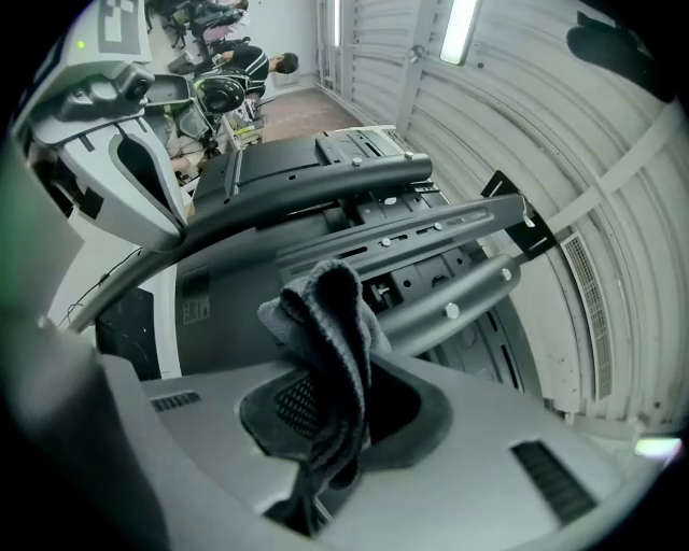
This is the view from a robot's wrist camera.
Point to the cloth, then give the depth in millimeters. <328, 318>, 76 millimetres
